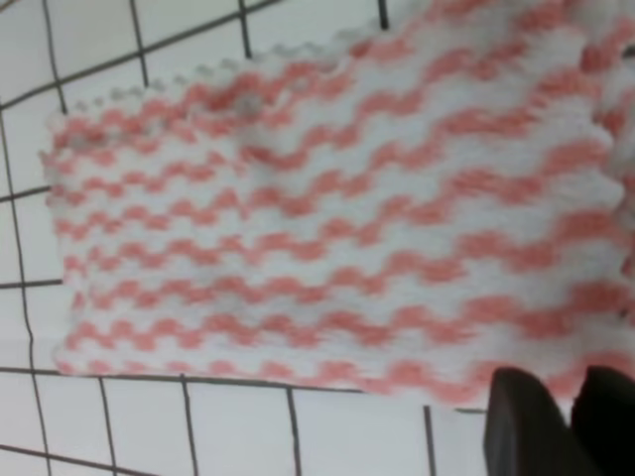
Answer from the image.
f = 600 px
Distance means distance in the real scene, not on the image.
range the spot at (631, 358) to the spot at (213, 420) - 143 mm
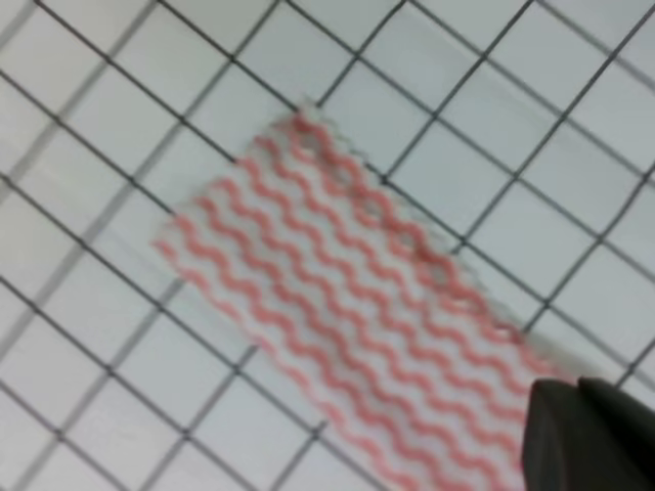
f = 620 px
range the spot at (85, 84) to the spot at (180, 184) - 69 mm
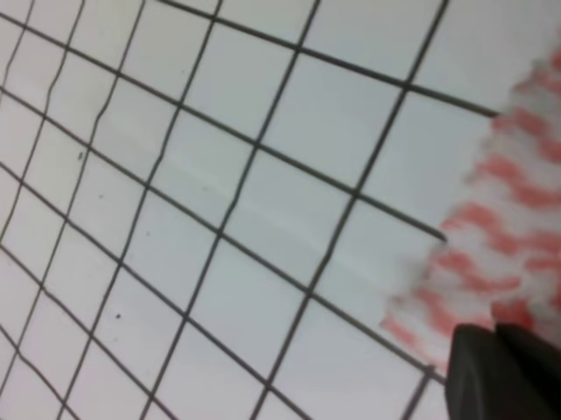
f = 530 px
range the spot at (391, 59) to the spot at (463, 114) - 32 mm
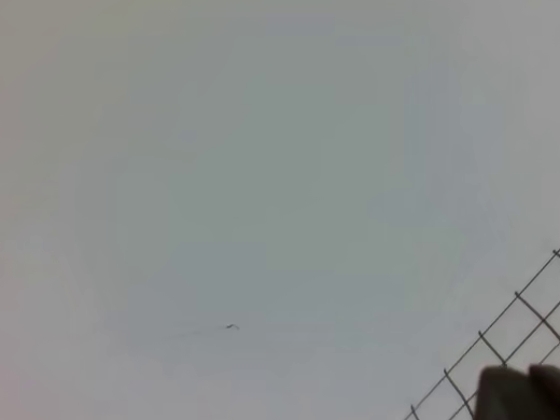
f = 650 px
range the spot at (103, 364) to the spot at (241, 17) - 308 mm
